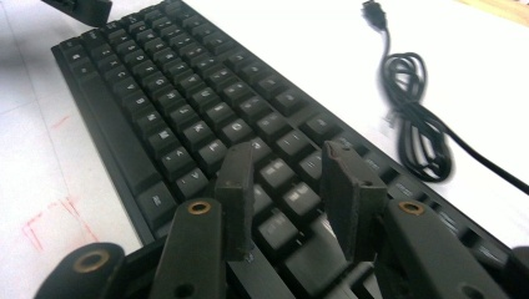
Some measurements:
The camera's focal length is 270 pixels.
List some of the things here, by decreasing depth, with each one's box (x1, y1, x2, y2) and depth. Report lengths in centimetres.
1. black computer keyboard: [52, 1, 508, 298]; 18.7 cm
2. coiled black USB cable: [363, 0, 529, 194]; 16.5 cm

